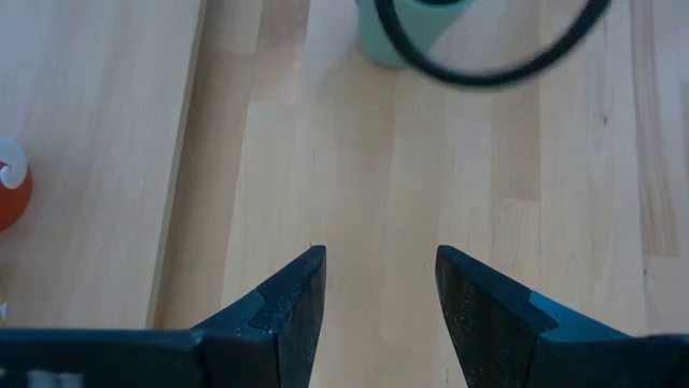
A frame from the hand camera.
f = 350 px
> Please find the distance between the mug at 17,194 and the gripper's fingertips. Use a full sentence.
The mug at 17,194 lies roughly 11.5 inches from the fingertips.
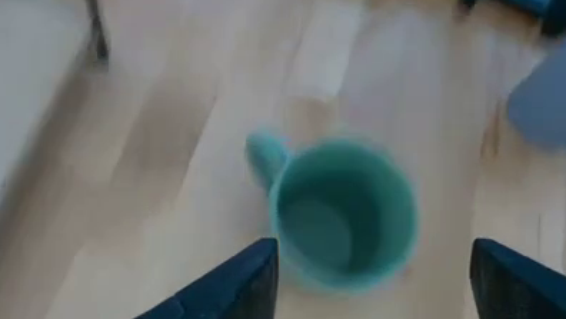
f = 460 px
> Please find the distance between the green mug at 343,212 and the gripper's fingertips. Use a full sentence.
The green mug at 343,212 lies roughly 9.5 inches from the fingertips.
